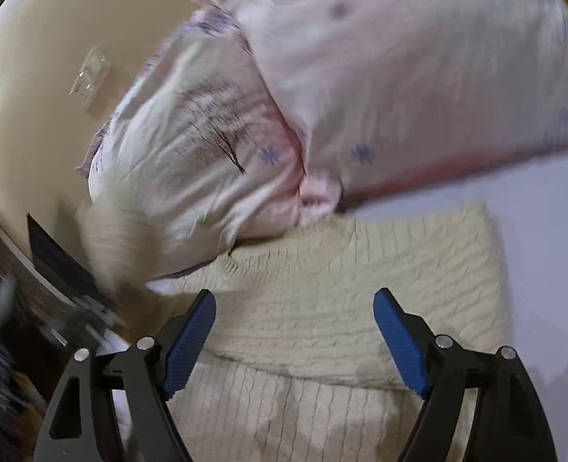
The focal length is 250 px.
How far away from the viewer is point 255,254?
313 mm

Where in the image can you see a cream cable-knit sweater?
(337, 301)

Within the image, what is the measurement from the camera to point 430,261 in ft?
0.58

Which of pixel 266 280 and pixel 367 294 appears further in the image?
pixel 266 280

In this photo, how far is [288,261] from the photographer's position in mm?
278

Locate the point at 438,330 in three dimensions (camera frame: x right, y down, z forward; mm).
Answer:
(106, 68, 137)

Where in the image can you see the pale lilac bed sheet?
[558,249]

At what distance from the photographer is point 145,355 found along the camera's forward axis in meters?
0.07

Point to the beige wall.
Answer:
[35, 48]

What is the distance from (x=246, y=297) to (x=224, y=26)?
1.232 ft

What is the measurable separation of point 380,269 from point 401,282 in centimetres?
2.6

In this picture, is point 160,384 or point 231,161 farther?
point 231,161

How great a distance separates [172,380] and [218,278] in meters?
0.26

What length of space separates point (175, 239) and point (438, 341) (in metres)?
0.34

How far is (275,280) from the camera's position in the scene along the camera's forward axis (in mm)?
269

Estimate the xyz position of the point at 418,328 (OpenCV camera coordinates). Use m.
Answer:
(0.050, 0.037, 0.078)

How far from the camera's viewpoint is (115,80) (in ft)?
1.40

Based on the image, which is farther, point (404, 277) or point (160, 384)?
point (404, 277)

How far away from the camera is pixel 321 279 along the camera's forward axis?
238 mm

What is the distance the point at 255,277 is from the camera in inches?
11.27

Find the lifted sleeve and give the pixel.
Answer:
[108,245]
